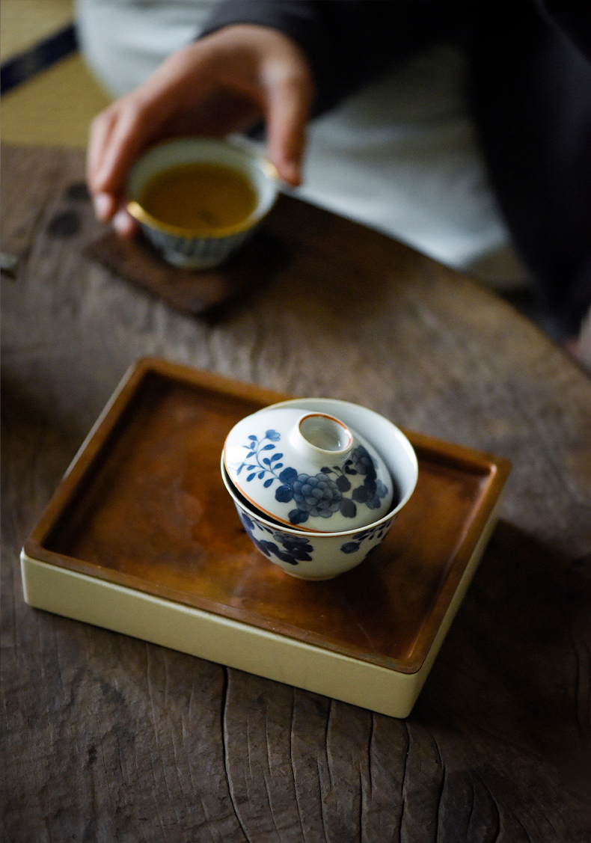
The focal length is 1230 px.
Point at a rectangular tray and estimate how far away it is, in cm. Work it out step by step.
Pixel: (213, 574)
Edges: (51, 500), (459, 601)
Span in pixels = √((459 − 51)² + (601 − 500)²) = 420 px
Actual span ≈ 21.0 cm
Distance = focal length × actual span ÷ span in pixels = 1230 × 21.0 ÷ 420 = 61.5 cm
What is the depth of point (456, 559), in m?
0.612
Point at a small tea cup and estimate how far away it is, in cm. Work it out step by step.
Pixel: (192, 235)
Edges: (135, 218), (277, 174)
Span in pixels = √((277 − 135)² + (218 − 174)²) = 149 px
Actual span ≈ 9.6 cm
Distance = focal length × actual span ÷ span in pixels = 1230 × 9.6 ÷ 149 = 79.2 cm
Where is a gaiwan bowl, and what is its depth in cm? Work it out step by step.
Pixel: (340, 541)
Edges: (280, 566), (393, 425)
Span in pixels = √((393 − 280)² + (566 − 425)²) = 181 px
Actual span ≈ 8.6 cm
Distance = focal length × actual span ÷ span in pixels = 1230 × 8.6 ÷ 181 = 58.4 cm
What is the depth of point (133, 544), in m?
0.617
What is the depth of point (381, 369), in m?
0.754
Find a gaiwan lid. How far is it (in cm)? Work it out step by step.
Pixel: (307, 470)
Edges: (227, 439), (390, 502)
Span in pixels = √((390 − 227)² + (502 − 439)²) = 175 px
Actual span ≈ 8.1 cm
Distance = focal length × actual span ÷ span in pixels = 1230 × 8.1 ÷ 175 = 56.9 cm
